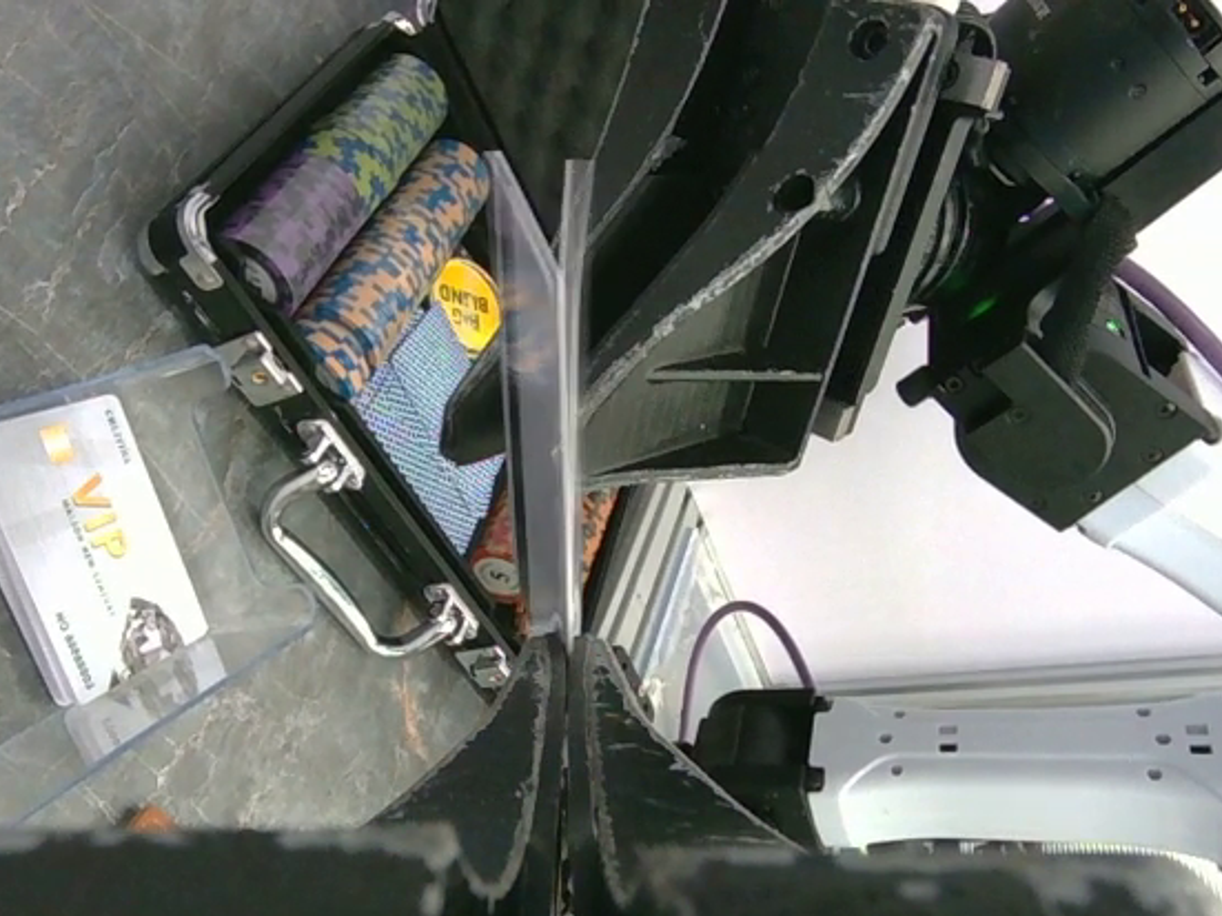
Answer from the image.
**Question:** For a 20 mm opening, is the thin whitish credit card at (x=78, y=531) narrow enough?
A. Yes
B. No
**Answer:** B.

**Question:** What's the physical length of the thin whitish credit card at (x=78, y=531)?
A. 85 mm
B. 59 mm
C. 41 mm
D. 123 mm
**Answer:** A.

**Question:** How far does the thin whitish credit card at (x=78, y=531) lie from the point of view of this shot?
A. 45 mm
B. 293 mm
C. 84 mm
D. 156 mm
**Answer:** B.

